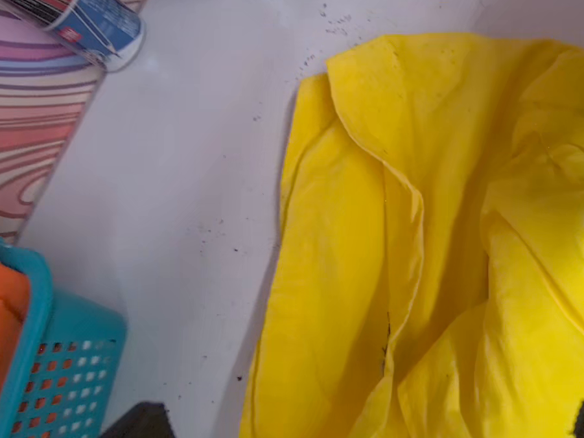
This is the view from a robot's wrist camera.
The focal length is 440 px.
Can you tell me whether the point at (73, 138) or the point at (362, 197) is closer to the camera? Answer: point at (362, 197)
